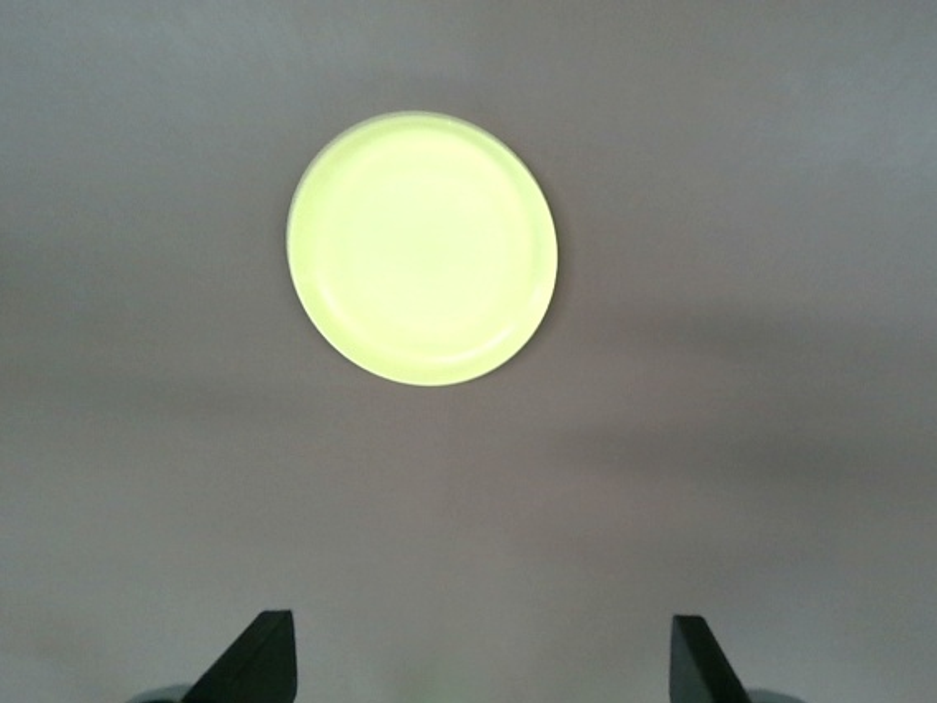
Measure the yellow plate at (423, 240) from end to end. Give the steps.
Physical span: about 18.6 cm
Opposite edges: (422, 114), (422, 383)
Apparent span = 383 - 114 = 269 px
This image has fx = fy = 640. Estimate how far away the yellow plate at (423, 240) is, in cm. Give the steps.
Distance from the camera = focal length * physical span / apparent span = 640 * 18.6 / 269 = 44.3 cm
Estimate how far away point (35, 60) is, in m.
0.41
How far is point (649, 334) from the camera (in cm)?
48.3
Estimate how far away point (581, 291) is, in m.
0.47
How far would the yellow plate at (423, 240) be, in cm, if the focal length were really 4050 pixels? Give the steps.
Distance from the camera = focal length * physical span / apparent span = 4050 * 18.6 / 269 = 280.0 cm
